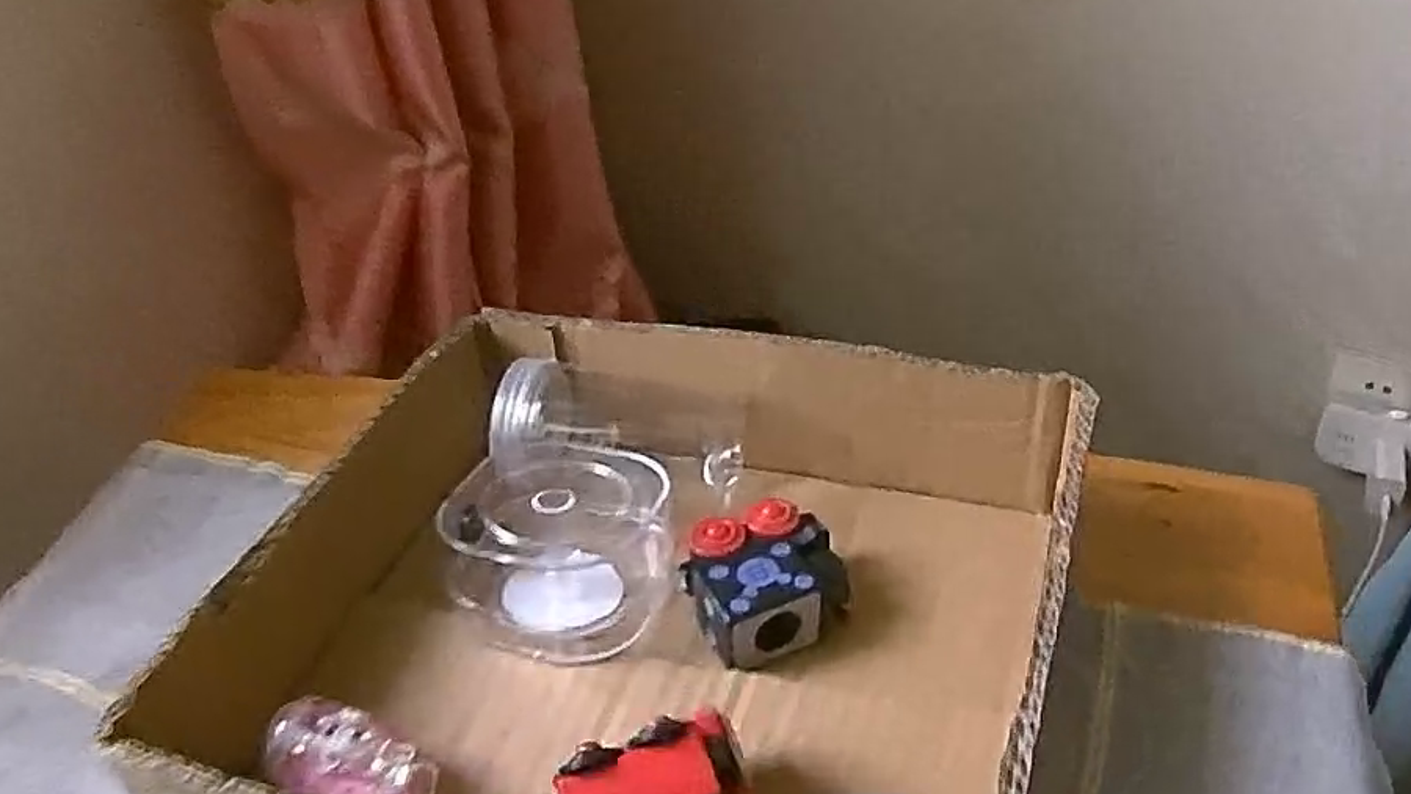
which way must the small bottle @ column 347, row 758 travel sideways to end up centred in the photo?
right
In the picture, would the worktop @ column 1212, row 735 be moved right or left to get to the small bottle @ column 347, row 758?
left
In terms of the image's left and right, which way does the worktop @ column 1212, row 735 go to reach the cube toy @ column 765, row 586?
left
Considering the gripper fingers open to 10 centimeters, is the cube toy @ column 765, row 586 too wide to fit between them? Return a boolean.
false
